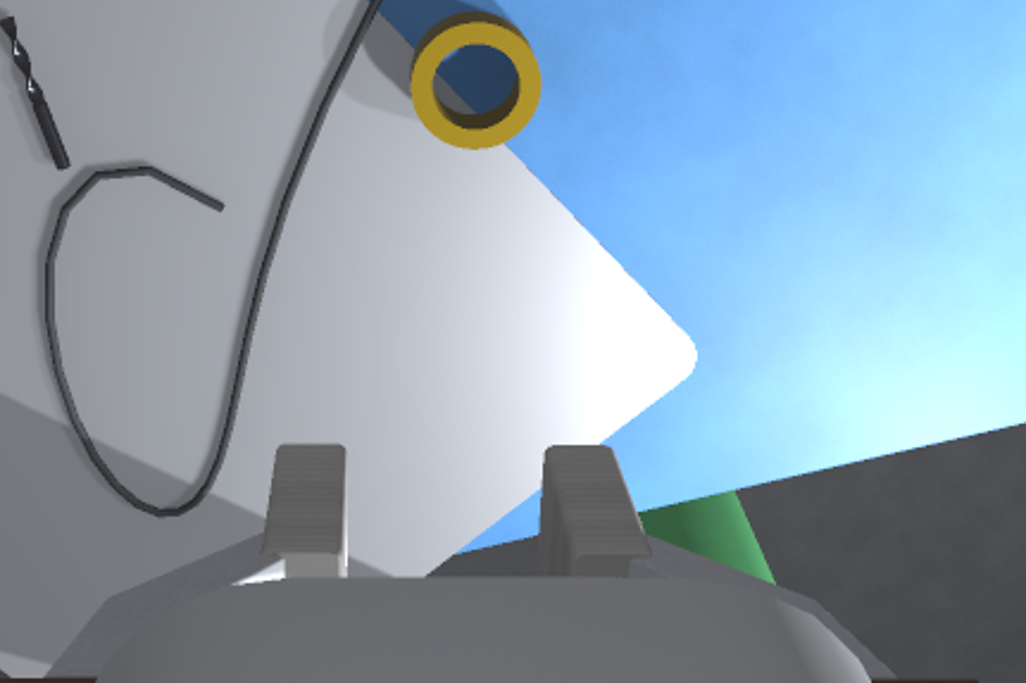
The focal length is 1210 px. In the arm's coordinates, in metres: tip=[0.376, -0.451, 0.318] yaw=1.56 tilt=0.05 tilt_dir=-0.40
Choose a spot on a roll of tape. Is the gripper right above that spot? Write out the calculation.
Roll of tape: pixel (486, 122)
Going straight down, the gripper lands at: (414, 2)
Gap right in the picture ≈ 0.028 m
Gap up in the picture ≈ -0.042 m
Picture right, in the arm's axes = (cos(yaw), sin(yaw)) = (cos(1.56), sin(1.56)) = (0.011, 1.000)
Picture up, in the arm's axes = (-sin(yaw), cos(yaw)) = (-1.000, 0.011)
Move = gap right × picture right + gap up × picture up = 0.028 × (0.011, 1.000) + (-0.042) × (-1.000, 0.011) = (0.042, 0.028) m
Goal = tip + move = (0.376, -0.451) + (0.042, 0.028) = (0.418, -0.423) m
Distance to move = √(0.042² + 0.028²) = 0.050 m
Lined up (within 0.02 m)? 0.050 ≥ 0.02, so no
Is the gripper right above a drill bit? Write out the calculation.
Drill bit: pixel (36, 98)
Going straight down, the gripper lands at: (414, 2)
Gap right in the picture ≈ -0.141 m
Gap up in the picture ≈ -0.039 m
Picture right, in the arm's axes = (cos(yaw), sin(yaw)) = (cos(1.56), sin(1.56)) = (0.011, 1.000)
Picture up, in the arm's axes = (-sin(yaw), cos(yaw)) = (-1.000, 0.011)
Move = gap right × picture right + gap up × picture up = -0.141 × (0.011, 1.000) + (-0.039) × (-1.000, 0.011) = (0.037, -0.141) m
Goal = tip + move = (0.376, -0.451) + (0.037, -0.141) = (0.413, -0.592) m
Distance to move = √(0.037² + (-0.141)²) = 0.146 m
Lined up (within 0.02 m)? 0.146 ≥ 0.02, so no
